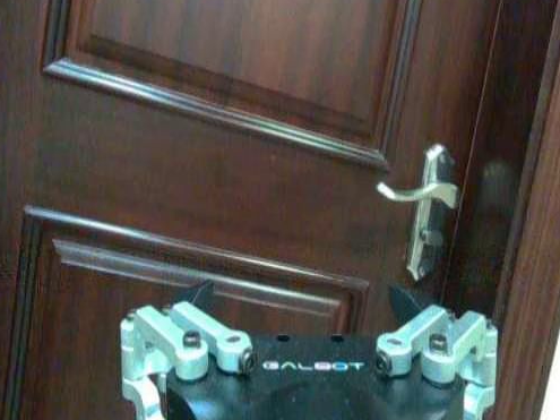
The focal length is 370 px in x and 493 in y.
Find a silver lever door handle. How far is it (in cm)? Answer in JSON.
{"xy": [442, 191], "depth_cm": 46.6}
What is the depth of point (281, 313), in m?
0.496
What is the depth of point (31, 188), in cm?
43.7
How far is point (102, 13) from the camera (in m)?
0.433
